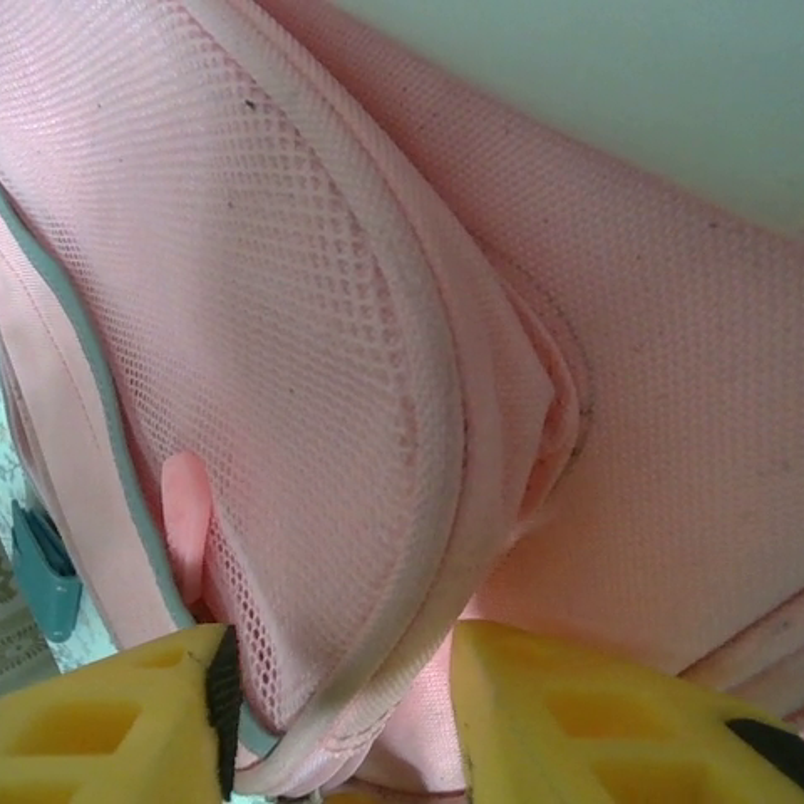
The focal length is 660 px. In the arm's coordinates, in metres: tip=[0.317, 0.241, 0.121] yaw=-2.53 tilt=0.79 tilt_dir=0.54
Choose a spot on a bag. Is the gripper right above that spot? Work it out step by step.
Bag: pixel (350, 327)
Where the gripper would land: (343, 650)
Gap right in the image ≈ 0.000 m
Gap up in the image ≈ 0.047 m
Image right, in the arm's axes = (cos(yaw), sin(yaw)) = (cos(-2.53), sin(-2.53)) = (-0.819, -0.574)
Image up, in the arm's axes = (-sin(yaw), cos(yaw)) = (0.574, -0.819)
Move = gap right × image right + gap up × image up = 0.000 × (-0.819, -0.574) + 0.047 × (0.574, -0.819) = (0.027, -0.038) m
Target = tip + move = (0.317, 0.241) + (0.027, -0.038) = (0.344, 0.203) m
Length of the move = √(0.027² + (-0.038)²) = 0.047 m
Lined up (within 0.02 m)? 0.047 ≥ 0.02, so no
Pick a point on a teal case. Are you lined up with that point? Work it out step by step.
Teal case: pixel (46, 573)
Where the gripper would land: (343, 650)
Gap right in the image ≈ -0.363 m
Gap up in the image ≈ -0.213 m, after correcting for the viewing angle (in raw pixels, the point is above the landing spot)
Image right, in the arm's axes = (cos(yaw), sin(yaw)) = (cos(-2.53), sin(-2.53)) = (-0.819, -0.574)
Image up, in the arm's axes = (-sin(yaw), cos(yaw)) = (0.574, -0.819)
Move = gap right × image right + gap up × image up = -0.363 × (-0.819, -0.574) + (-0.213) × (0.574, -0.819) = (0.175, 0.383) m
Target = tip + move = (0.317, 0.241) + (0.175, 0.383) = (0.492, 0.624) m
Length of the move = √(0.175² + 0.383²) = 0.421 m
Lined up (within 0.02 m)? 0.421 ≥ 0.02, so no
